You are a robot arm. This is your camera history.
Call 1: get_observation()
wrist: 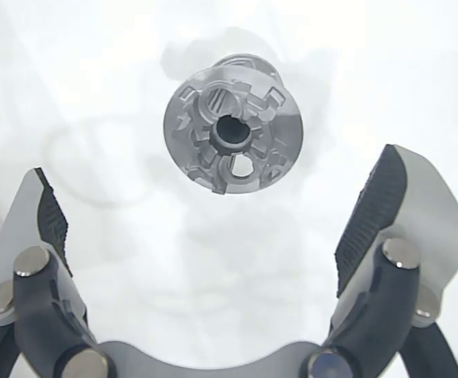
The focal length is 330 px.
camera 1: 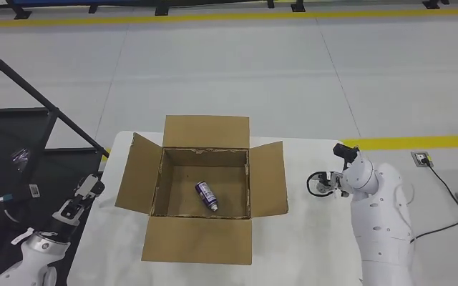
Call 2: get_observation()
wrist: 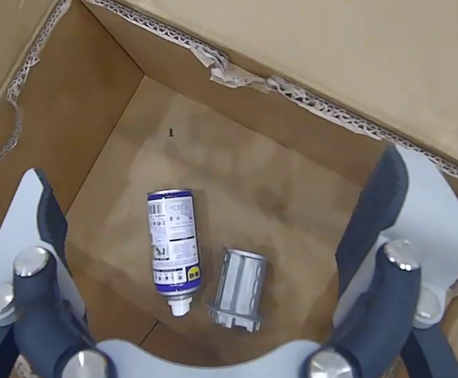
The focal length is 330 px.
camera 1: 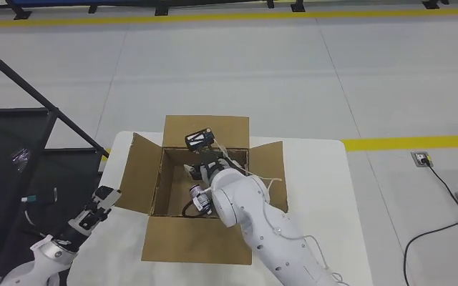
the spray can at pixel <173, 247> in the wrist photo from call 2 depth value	314 mm.
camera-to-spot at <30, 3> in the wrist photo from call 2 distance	195 mm.
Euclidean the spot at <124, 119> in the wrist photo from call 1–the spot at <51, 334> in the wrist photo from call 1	148 mm.
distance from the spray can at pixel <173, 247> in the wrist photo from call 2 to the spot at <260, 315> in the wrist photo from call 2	109 mm.
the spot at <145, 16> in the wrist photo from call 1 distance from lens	158 mm.
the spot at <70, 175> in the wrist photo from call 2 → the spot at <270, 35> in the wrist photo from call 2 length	244 mm.
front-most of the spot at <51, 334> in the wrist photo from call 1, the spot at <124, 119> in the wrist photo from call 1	The spot at <51, 334> in the wrist photo from call 1.
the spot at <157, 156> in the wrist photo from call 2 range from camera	350 mm.
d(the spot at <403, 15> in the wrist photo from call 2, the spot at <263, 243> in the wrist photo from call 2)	237 mm.
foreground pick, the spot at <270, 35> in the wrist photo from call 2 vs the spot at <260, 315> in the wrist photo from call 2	The spot at <270, 35> in the wrist photo from call 2.
